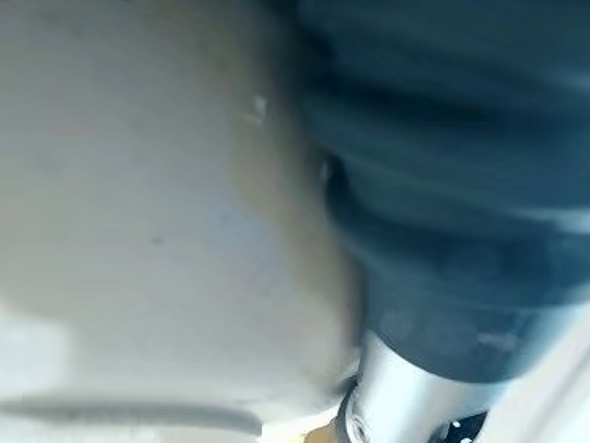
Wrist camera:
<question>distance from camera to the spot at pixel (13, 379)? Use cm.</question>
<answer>about 7.9 cm</answer>
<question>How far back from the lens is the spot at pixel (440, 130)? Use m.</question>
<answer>about 0.083 m</answer>
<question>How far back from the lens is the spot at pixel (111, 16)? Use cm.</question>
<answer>about 7.4 cm</answer>
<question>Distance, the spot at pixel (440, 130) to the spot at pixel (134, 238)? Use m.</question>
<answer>about 0.053 m</answer>
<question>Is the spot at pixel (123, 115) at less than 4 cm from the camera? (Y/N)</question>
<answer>N</answer>
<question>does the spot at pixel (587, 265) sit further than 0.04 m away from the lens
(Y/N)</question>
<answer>Y</answer>
